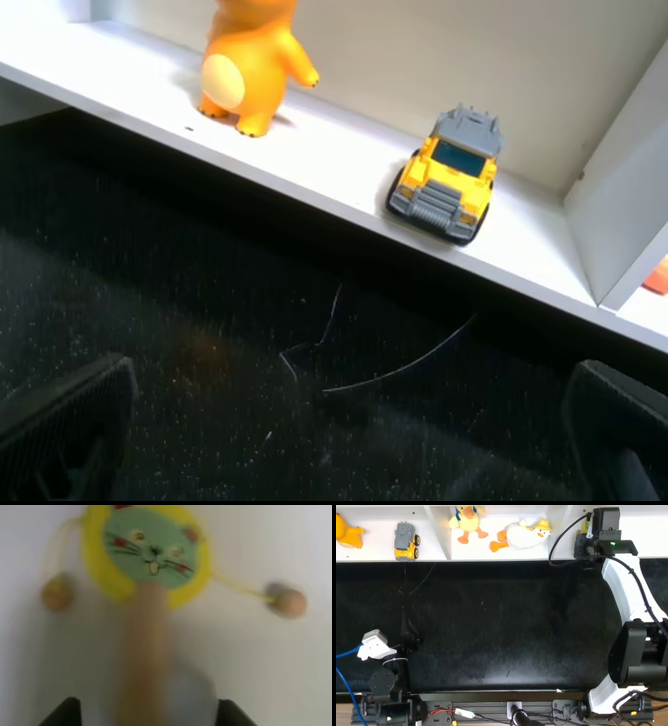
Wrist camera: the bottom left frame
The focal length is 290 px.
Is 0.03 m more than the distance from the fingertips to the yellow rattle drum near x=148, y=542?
no
